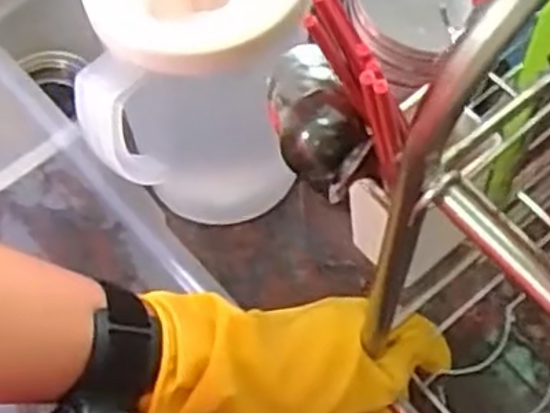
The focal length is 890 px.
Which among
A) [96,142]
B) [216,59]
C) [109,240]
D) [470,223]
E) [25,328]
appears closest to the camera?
[470,223]

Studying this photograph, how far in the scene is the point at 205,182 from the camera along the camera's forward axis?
628 millimetres

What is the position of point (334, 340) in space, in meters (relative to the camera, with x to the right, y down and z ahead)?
(0.032, 0.072, 0.492)

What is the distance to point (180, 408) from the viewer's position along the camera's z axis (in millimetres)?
455

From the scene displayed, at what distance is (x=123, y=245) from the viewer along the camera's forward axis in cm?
66.2

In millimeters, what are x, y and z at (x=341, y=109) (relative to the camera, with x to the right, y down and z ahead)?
(29, -43, 390)

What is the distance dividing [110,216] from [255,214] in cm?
10.8

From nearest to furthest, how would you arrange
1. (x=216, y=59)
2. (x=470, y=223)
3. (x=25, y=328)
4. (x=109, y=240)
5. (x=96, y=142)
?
(x=470, y=223)
(x=25, y=328)
(x=216, y=59)
(x=96, y=142)
(x=109, y=240)

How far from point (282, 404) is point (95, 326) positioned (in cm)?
10.9

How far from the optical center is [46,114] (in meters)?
0.706

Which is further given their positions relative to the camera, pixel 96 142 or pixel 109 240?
pixel 109 240

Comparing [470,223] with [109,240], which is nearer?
[470,223]

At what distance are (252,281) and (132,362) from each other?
0.700ft

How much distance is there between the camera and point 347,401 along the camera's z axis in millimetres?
491

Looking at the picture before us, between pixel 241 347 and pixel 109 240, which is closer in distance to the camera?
pixel 241 347

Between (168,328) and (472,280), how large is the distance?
9.54 inches

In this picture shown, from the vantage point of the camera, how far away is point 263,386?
47.2 centimetres

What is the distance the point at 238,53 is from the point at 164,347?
0.154 meters

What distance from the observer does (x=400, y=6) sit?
27.23 inches

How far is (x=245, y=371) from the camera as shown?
47.0cm

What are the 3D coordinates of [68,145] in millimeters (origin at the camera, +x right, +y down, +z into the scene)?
(-165, -49, 705)

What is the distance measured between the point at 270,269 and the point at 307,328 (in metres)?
0.152

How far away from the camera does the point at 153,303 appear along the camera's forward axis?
47.5 cm
